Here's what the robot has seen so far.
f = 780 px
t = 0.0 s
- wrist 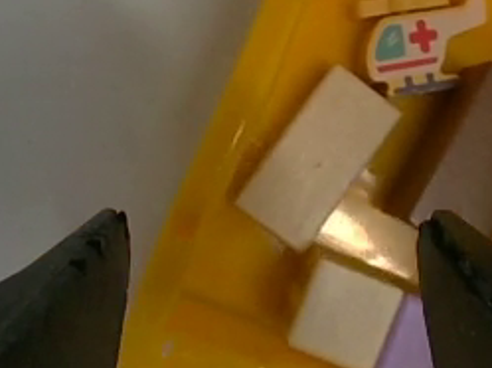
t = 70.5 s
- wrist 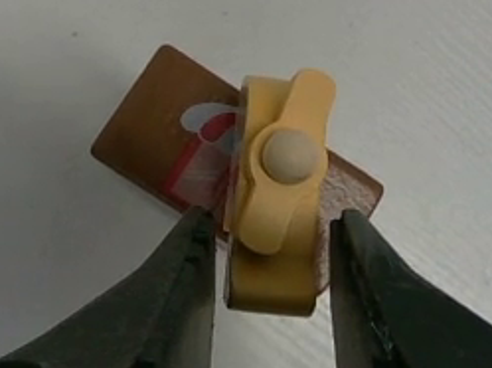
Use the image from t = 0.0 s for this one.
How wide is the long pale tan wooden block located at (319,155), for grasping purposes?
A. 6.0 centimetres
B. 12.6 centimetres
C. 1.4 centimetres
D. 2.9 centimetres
D

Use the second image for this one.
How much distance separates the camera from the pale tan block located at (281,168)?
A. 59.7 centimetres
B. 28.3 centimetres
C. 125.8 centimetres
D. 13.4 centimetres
D

